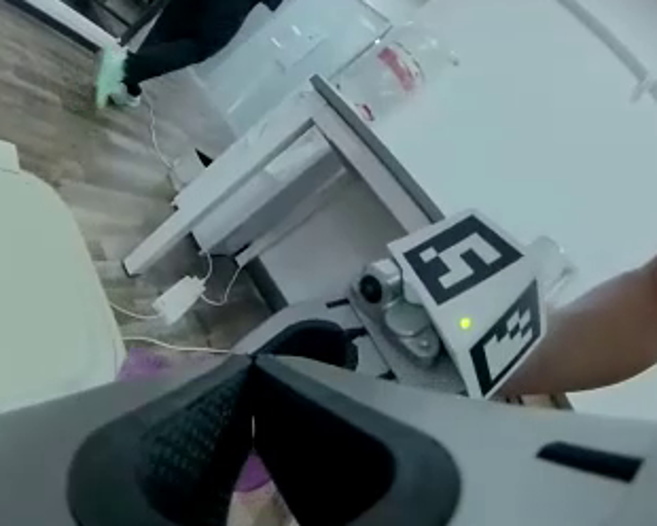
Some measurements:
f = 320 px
the spot at pixel [151, 276] camera distance - 3.0 ft
measured depth of the spot at pixel [183, 134] - 6.3 ft
camera-to-spot at pixel [513, 3] distance - 4.1 ft
the spot at pixel [109, 158] camera depth - 3.3 ft
the spot at pixel [11, 259] depth (from camera) - 0.6 ft
the spot at pixel [535, 211] distance from lens - 4.2 ft
camera range to the spot at pixel [162, 200] - 4.0 ft
